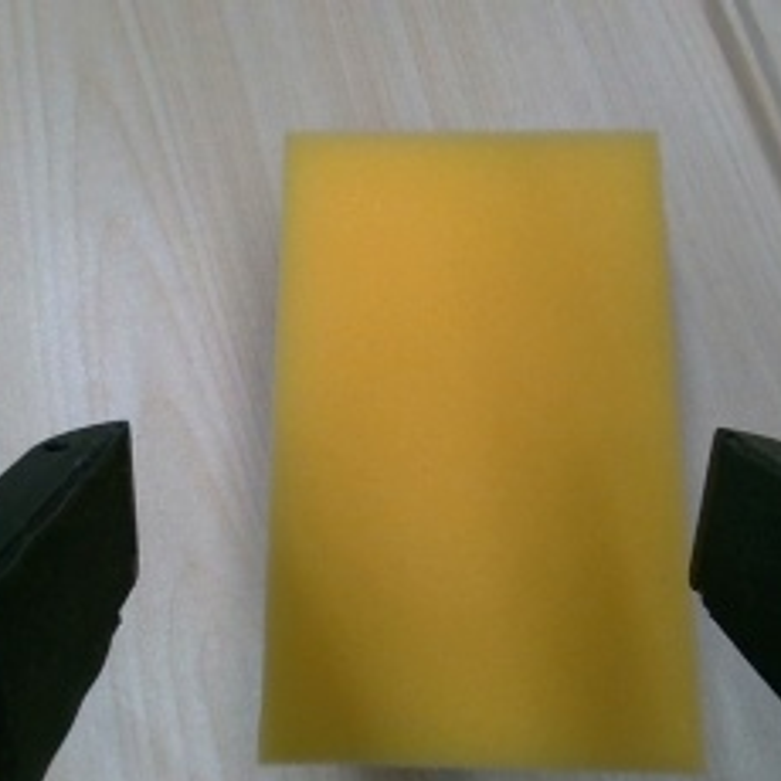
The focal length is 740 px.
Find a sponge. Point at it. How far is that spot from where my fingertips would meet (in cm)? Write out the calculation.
Where the fingertips would meet: at (400, 450), depth ≈ 11.2 cm
Sponge: at (480, 606), depth ≈ 11.8 cm
Ahead = object depth − fingertip depth = 11.8 − 11.2 = 0.6 cm
Right of the fingertips ≈ 1.3 cm
Down from the fingertips ≈ 2.5 cm
Distance = √(ahead² + right² + down²) = √(0.6² + 1.3² + 2.5²) = 2.9 cm
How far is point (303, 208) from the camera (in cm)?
13.4
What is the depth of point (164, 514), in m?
0.158
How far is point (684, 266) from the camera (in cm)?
16.4
